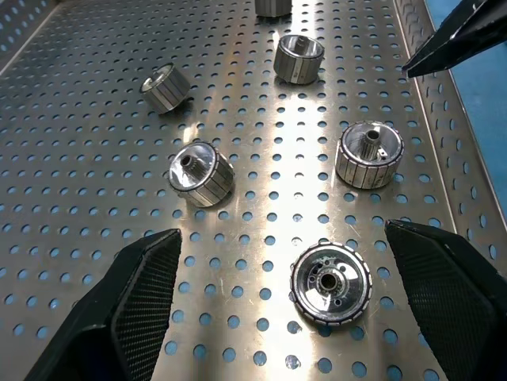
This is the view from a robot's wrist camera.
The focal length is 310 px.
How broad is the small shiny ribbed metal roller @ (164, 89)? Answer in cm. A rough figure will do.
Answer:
about 3 cm
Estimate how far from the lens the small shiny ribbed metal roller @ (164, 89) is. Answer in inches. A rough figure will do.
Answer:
about 9 in
